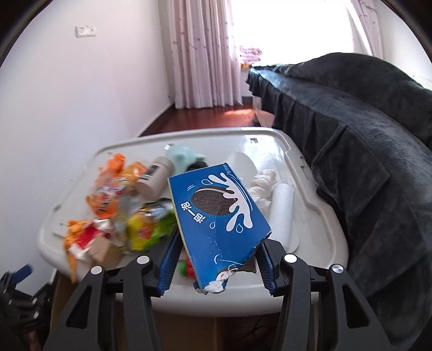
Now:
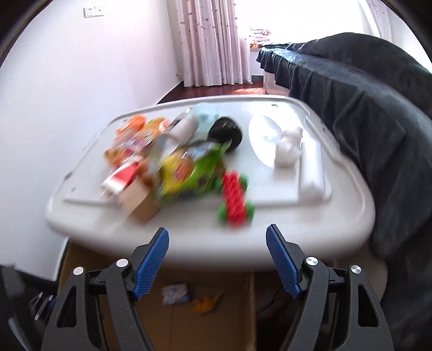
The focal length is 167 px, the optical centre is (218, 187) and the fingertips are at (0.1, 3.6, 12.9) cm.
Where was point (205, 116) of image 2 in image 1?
[181, 158]
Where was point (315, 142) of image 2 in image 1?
[287, 188]
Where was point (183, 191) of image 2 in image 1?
[146, 248]
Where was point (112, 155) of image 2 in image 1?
[91, 201]
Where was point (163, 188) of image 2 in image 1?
[129, 246]
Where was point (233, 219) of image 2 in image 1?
[194, 275]
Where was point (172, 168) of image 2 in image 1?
[137, 228]
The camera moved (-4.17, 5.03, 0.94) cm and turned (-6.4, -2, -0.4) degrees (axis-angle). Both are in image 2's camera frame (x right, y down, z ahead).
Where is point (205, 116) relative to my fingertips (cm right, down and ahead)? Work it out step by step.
In image 1: (181, 158)
Lens distortion: too large to triangulate
Depth by eye ≈ 30.3 cm
Right of the camera ≈ -2.6 cm
Down from the camera ≈ -13.8 cm
From the fingertips = (right, down, depth) - fingertips = (-2.6, -13.8, 30.3) - (0.1, 3.6, 12.9) = (-2.7, -17.4, 17.4) cm
Between the fingers? no
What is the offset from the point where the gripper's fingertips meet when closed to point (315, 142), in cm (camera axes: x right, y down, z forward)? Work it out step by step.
In image 1: (287, 188)
Lens distortion: too large to triangulate
Depth by eye ≈ 24.0 cm
Right of the camera ≈ 16.5 cm
Down from the camera ≈ -7.6 cm
From the fingertips = (right, down, depth) - fingertips = (16.5, -7.6, 24.0) - (0.1, 3.6, 12.9) = (16.4, -11.2, 11.1) cm
Between the fingers? no
